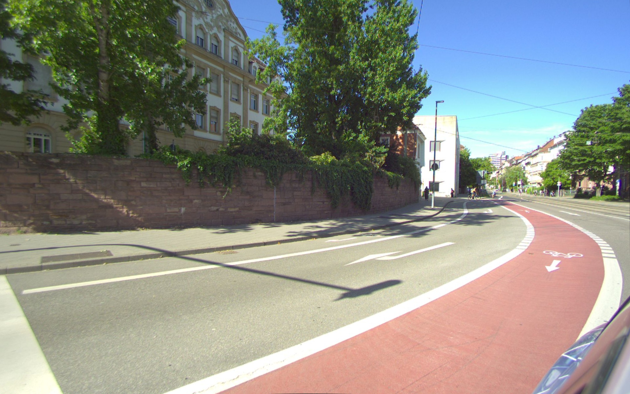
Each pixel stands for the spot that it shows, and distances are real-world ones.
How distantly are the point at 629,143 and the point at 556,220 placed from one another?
34997 millimetres

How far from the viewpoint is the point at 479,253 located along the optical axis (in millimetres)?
8018

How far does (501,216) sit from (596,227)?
573 centimetres

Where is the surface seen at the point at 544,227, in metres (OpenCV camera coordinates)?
(9.95, 1.23, 13.26)

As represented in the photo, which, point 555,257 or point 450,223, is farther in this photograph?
point 450,223

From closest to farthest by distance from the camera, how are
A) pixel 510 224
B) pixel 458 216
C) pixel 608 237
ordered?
pixel 608 237 → pixel 510 224 → pixel 458 216

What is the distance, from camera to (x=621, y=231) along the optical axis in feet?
39.6

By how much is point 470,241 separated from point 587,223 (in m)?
9.73

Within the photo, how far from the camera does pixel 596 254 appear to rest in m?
7.69

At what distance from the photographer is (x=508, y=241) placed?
9.82m

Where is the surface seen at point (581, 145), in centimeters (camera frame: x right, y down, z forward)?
(4493, -804, 5156)

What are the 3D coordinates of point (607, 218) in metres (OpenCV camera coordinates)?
(16.38, 1.12, 17.20)

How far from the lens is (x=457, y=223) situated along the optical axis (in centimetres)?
1524

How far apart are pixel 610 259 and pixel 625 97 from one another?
1987 inches

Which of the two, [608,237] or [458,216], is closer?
[608,237]

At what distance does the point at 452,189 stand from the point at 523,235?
1881 inches

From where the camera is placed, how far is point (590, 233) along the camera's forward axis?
11.6 metres

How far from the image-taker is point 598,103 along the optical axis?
53.2 m

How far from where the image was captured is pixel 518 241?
9.83m

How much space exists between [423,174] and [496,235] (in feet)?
162

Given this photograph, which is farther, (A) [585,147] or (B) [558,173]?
(B) [558,173]

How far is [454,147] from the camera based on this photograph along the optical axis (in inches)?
2170

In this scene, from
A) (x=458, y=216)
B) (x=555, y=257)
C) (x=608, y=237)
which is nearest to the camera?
(x=555, y=257)
